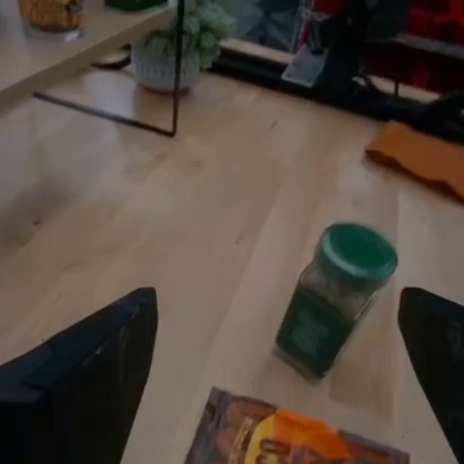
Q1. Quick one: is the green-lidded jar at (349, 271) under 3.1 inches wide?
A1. Yep.

